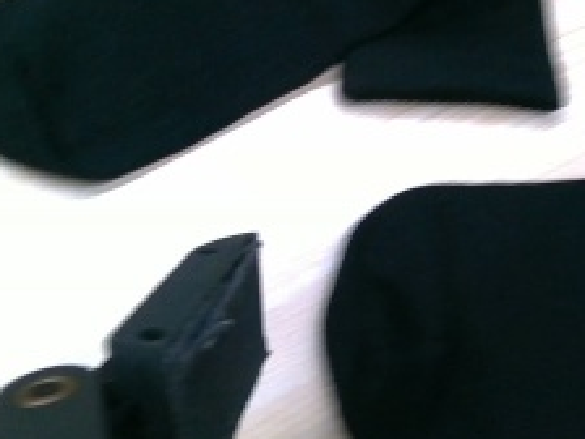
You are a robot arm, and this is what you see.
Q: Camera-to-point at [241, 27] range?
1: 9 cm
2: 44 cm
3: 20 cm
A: 3
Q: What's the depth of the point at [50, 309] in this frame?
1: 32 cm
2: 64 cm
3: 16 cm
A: 3
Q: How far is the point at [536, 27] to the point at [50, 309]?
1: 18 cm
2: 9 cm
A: 1
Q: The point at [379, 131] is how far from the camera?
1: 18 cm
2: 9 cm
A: 1
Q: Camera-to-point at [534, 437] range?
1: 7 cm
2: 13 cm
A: 2
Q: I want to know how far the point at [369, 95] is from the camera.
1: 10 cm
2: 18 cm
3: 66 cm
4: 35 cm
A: 2
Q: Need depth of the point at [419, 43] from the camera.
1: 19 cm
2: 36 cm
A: 1
